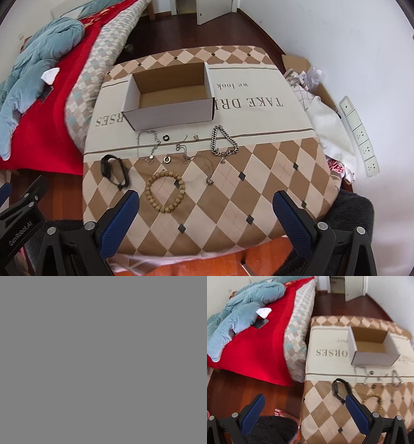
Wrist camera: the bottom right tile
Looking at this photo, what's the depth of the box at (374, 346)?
33.8 centimetres.
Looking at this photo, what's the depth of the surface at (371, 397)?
23.8 centimetres.
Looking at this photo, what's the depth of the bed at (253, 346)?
40.2 centimetres.
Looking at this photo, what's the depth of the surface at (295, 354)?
41.1 centimetres.
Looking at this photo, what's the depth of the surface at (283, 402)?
70.1 centimetres.
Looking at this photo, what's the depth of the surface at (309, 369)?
32.4 centimetres.
